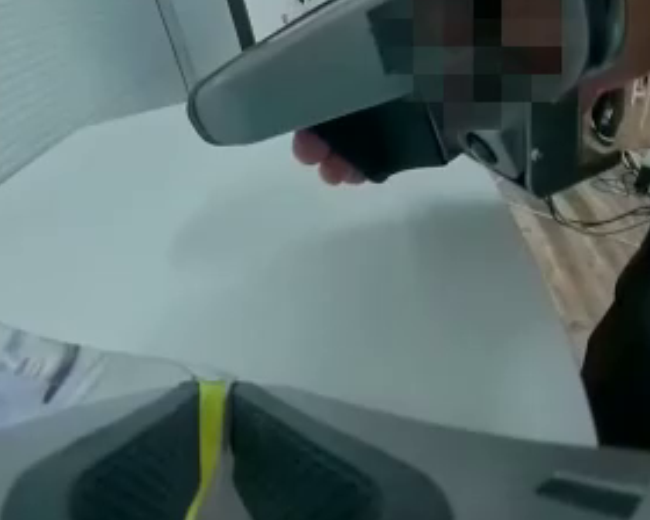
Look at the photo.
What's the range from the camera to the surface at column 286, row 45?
85 mm
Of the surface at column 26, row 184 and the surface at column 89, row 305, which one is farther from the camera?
The surface at column 26, row 184
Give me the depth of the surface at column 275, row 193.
286 mm
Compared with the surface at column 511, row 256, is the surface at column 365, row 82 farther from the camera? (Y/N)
N
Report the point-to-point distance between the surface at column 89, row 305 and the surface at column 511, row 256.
269 mm
